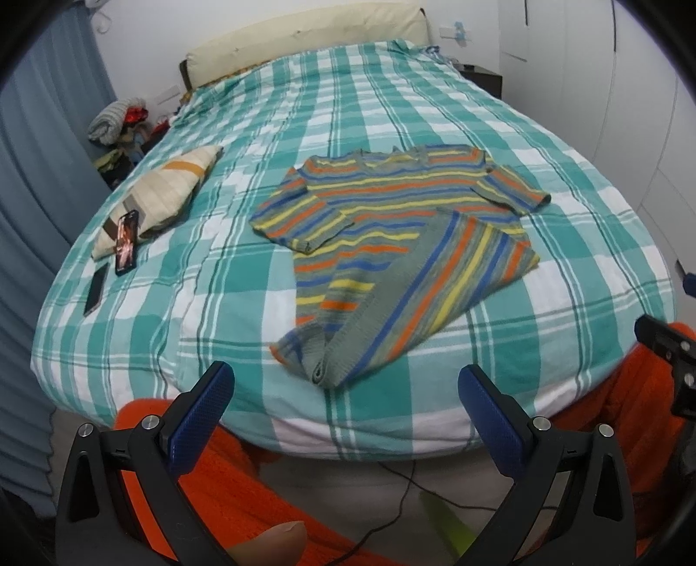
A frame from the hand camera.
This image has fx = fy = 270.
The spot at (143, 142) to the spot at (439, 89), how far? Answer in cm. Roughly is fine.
213 cm
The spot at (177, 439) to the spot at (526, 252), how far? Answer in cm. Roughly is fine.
40 cm
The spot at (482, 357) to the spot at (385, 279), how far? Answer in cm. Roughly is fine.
15 cm
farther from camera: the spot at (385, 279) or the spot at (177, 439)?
the spot at (385, 279)
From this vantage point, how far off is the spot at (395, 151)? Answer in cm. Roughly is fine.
51 cm
